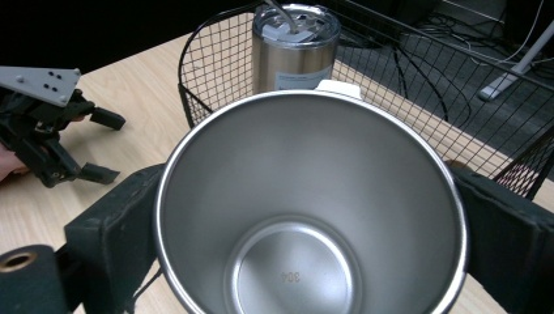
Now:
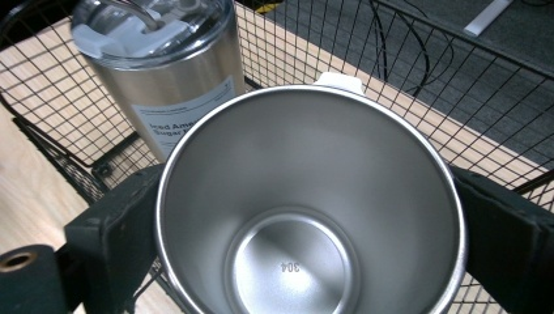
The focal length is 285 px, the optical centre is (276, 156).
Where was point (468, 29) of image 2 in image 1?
[484, 91]
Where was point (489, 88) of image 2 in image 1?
[504, 144]
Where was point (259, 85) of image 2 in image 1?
hidden
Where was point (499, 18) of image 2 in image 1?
[514, 86]
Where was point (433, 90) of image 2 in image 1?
hidden
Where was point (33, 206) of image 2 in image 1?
[154, 154]
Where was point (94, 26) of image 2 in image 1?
[270, 25]
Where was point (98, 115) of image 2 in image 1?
hidden
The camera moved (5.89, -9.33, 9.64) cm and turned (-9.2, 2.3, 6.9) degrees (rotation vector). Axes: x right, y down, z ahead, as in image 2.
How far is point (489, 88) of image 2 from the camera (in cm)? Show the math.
In image 1: (504, 144)
Lens distortion: small
Without the rotation = (504, 144) rotated by (9.2, -2.3, -6.9) degrees = (486, 72)
Parallax in y = 72 - 88 = -16 px
Pixels from centre = 72 - 156 = -84 px
Depth = (focal length * move down - pixels from centre * move ahead) / parallax = (285 * (-9.33) - (-84) * 9.64) / (-16) = (-2659.05 - (-809.76)) / (-16) = -1849.29 / (-16) = 115.6 cm
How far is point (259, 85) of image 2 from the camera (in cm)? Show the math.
In image 1: hidden, so can't triangulate
Estimated depth ≈ 35.7 cm
